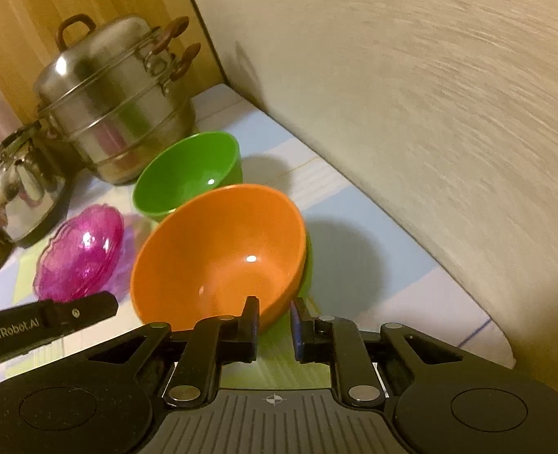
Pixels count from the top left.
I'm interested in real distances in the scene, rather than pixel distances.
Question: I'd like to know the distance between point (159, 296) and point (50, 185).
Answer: 53.6 centimeters

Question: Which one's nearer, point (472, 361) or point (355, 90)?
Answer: Point (472, 361)

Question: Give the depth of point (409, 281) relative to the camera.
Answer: 26.9 centimeters

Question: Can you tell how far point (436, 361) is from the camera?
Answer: 6.9 centimeters

